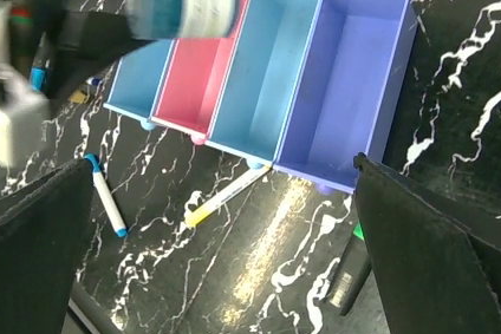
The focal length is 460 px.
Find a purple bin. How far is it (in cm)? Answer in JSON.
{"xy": [364, 33], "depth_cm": 45.1}
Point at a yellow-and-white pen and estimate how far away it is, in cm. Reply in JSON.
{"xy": [251, 175], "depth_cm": 49.6}
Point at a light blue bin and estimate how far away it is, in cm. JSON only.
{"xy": [280, 18], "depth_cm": 50.0}
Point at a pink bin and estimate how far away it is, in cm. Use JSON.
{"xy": [199, 67], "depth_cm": 52.4}
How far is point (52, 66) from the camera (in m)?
0.31
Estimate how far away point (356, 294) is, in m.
0.42
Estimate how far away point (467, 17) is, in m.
0.41
